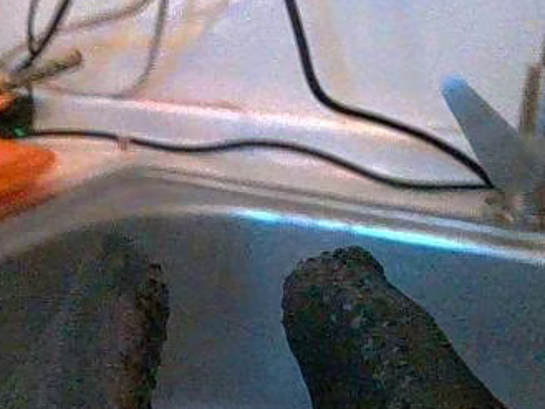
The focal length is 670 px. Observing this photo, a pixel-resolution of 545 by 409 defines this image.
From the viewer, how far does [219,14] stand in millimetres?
492

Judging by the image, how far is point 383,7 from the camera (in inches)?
17.74

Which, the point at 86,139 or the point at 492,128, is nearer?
the point at 492,128

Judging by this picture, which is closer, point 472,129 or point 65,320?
point 65,320

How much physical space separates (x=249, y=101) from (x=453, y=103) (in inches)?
7.21

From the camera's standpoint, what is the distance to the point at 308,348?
95 millimetres

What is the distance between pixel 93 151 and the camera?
499mm

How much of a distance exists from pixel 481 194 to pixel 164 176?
0.20 meters

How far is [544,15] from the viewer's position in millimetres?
421

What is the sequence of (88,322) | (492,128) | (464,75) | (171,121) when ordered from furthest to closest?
(171,121), (464,75), (492,128), (88,322)

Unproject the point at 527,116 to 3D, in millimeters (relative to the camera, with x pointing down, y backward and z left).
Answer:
(-48, -386, -138)

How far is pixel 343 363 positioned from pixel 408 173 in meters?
0.38

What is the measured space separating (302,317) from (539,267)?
0.29 m

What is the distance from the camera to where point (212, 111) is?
1.690 ft

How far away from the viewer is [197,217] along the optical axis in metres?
0.41

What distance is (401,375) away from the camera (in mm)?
73

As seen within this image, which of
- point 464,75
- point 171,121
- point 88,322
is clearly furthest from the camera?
point 171,121

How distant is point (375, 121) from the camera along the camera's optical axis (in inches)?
16.61

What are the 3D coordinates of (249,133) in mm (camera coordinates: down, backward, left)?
(-53, -501, 19)

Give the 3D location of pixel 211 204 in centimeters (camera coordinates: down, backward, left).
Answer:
(0.0, -41.7, 4.0)

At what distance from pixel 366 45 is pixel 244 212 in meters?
0.15

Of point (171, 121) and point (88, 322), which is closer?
point (88, 322)
